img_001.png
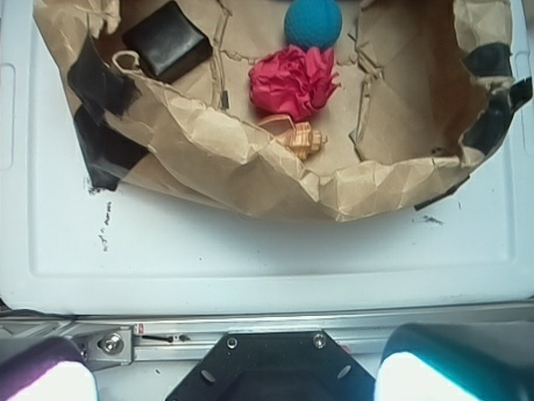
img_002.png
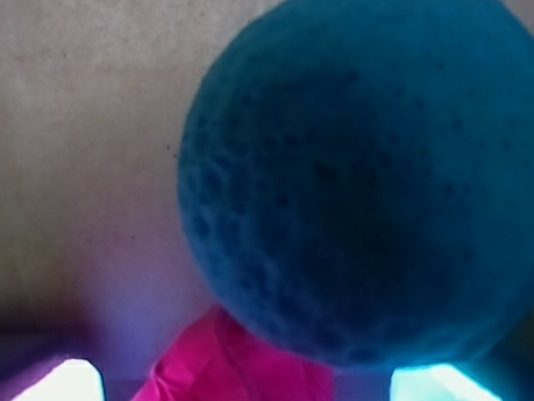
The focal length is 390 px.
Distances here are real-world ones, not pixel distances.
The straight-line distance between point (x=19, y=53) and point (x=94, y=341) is 5.0 centimetres.
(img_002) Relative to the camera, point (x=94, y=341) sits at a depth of 6.6 centimetres.
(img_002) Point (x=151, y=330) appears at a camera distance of 6.6 centimetres.
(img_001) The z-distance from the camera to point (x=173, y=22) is 26.3 centimetres.
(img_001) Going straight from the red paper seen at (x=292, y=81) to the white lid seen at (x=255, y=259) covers 12.4 centimetres.
